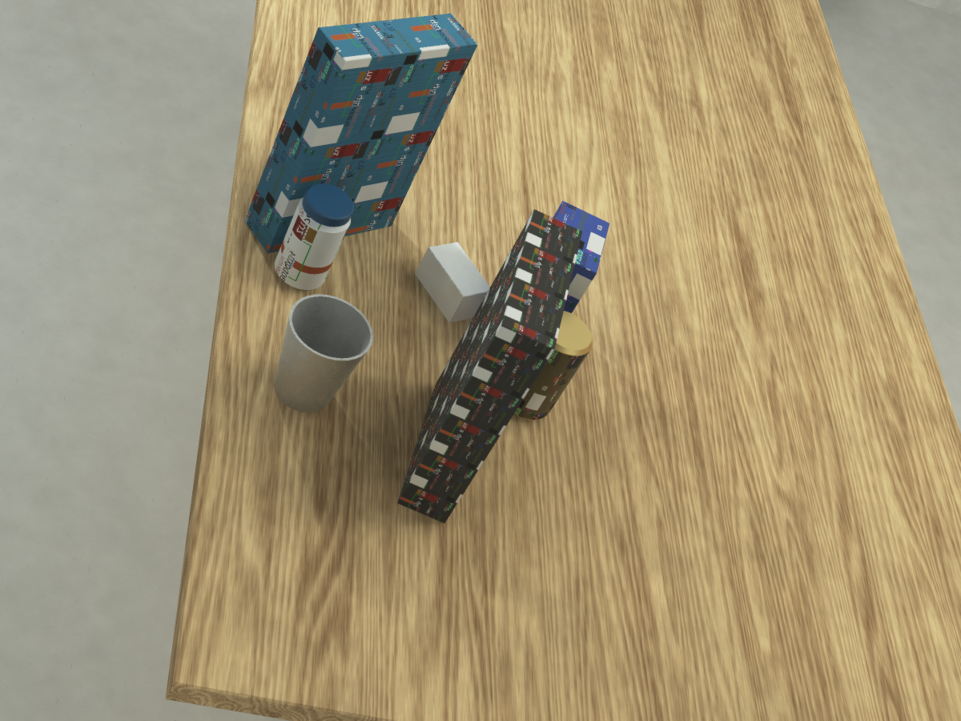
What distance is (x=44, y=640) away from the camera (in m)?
2.04

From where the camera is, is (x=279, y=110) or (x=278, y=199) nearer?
(x=278, y=199)

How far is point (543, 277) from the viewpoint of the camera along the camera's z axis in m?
1.41

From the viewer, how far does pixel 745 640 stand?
1587mm

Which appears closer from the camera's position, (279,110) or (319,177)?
(319,177)

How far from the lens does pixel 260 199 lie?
1.68 metres

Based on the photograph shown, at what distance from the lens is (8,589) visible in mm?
2073

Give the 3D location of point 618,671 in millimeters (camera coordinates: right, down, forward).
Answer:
(139, 314, 1492)

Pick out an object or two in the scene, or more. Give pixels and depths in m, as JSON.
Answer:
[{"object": "jar", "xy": [314, 236], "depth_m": 1.613}]

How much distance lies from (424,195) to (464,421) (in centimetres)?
52.5

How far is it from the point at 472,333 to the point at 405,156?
0.29 m

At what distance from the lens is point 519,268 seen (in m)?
1.40

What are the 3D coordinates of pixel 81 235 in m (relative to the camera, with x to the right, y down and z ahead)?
(-0.693, -0.216, 2.570)

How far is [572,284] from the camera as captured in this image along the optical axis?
5.446ft

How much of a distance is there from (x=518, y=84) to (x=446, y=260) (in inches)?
19.28

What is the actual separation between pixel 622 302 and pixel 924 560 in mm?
485

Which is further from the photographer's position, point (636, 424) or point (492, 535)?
point (636, 424)

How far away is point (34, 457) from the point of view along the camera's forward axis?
2233 millimetres
